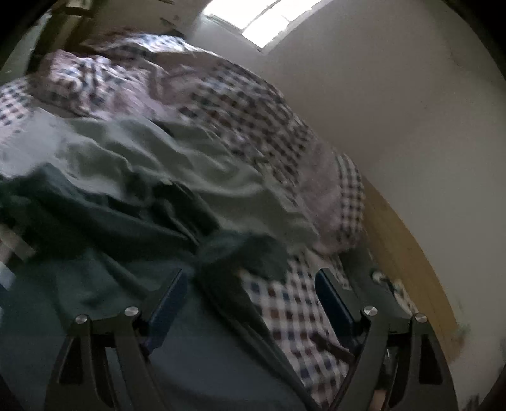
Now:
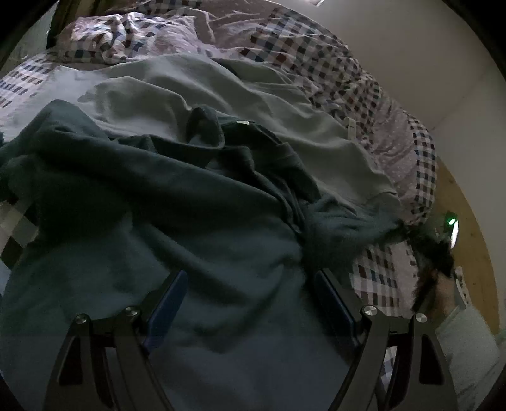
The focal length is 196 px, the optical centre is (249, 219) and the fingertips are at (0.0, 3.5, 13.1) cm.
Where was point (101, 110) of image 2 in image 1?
[72, 168]
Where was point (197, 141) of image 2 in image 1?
[134, 197]
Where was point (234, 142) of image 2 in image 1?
[159, 197]
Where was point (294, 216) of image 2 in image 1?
[200, 249]
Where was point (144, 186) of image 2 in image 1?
[101, 230]
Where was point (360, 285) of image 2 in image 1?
[269, 304]
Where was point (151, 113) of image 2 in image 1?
[105, 173]
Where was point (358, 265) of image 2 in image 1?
[267, 288]
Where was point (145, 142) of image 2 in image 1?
[101, 199]
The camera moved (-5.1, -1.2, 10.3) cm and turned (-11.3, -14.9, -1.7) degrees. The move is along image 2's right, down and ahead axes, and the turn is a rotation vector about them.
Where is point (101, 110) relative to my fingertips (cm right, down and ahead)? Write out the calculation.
In image 1: (72, 168)
Lens distortion: too large to triangulate
Estimated depth: about 14.4 cm
Right of the camera: about -16.3 cm
Down from the camera: about -12.1 cm
From the fingertips = (right, down, depth) - fingertips = (-16.3, -12.1, 14.4) - (0.0, 3.5, 13.1) = (-16.3, -15.6, 1.3) cm
Would closing now pinch that exact spot? no
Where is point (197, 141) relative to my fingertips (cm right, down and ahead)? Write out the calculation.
In image 1: (134, 197)
Lens distortion: too large to triangulate
Estimated depth: about 19.8 cm
Right of the camera: about -5.7 cm
Down from the camera: about -8.6 cm
From the fingertips = (right, down, depth) - fingertips = (-5.7, -8.6, 19.8) - (0.0, 3.5, 13.1) = (-5.7, -12.1, 6.7) cm
Would closing now pinch that exact spot? no
